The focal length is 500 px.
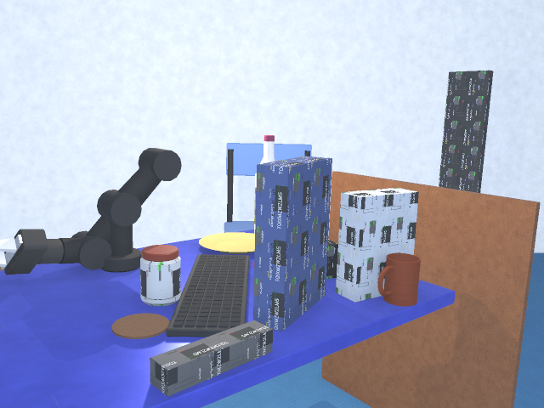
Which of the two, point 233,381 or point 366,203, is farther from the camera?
point 366,203

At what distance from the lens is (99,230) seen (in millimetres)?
1141

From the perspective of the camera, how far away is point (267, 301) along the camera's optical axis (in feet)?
2.856

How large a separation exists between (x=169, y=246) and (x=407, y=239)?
1.617ft

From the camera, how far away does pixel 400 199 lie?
1.026 m

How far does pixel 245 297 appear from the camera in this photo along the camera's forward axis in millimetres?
978

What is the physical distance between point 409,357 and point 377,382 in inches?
7.15

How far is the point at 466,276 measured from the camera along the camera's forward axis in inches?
56.45

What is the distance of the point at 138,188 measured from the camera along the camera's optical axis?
115.8cm

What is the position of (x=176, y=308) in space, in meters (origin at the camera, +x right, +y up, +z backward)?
(-0.175, -0.191, -0.919)

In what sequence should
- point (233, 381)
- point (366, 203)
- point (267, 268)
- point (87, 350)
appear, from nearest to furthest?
point (233, 381) → point (87, 350) → point (267, 268) → point (366, 203)

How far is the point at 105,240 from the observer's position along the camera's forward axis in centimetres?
113.8

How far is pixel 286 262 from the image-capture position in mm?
849

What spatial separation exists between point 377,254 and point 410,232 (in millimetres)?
96

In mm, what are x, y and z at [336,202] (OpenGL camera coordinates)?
(230, 5, -1797)

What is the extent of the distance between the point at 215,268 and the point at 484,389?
87.1cm

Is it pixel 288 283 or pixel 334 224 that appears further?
pixel 334 224

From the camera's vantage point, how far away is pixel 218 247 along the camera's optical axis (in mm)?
1357

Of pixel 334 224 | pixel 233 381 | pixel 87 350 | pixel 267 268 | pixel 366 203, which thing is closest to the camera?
pixel 233 381

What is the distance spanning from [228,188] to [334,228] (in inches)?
31.47

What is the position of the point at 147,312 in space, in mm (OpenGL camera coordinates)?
(-231, -201, -931)

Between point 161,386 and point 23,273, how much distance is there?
56.7 centimetres
